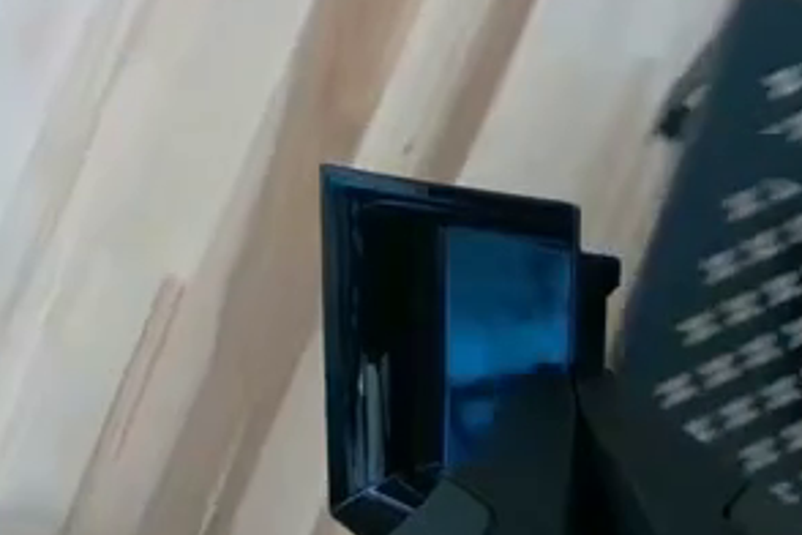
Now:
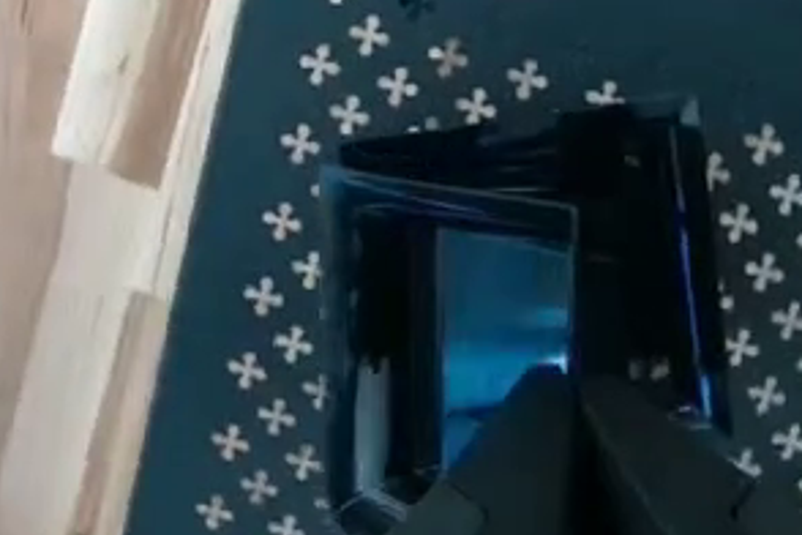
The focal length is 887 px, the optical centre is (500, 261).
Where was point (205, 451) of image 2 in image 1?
hidden
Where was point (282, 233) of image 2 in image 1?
[718, 279]
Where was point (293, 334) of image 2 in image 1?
[719, 364]
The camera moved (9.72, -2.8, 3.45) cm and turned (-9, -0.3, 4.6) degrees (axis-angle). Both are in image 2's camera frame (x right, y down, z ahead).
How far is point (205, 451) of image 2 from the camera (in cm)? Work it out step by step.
In image 1: hidden, so can't triangulate
Depth by eye ≈ 18.6 cm
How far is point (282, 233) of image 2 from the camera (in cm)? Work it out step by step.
In image 1: (718, 279)
Lens distortion: small
Without the rotation = (718, 279) rotated by (9, 0.3, -4.6) degrees = (720, 121)
Parallax in x = 720 - 282 = 438 px
Pixels from centre = 720 - 500 = 220 px
Depth = (focal length * move right - pixels from centre * move ahead) / parallax = (887 * 9.72 - 220 * 3.45) / 438 = (8621.64 - 759) / 438 = 7862.64 / 438 = 18.0 cm
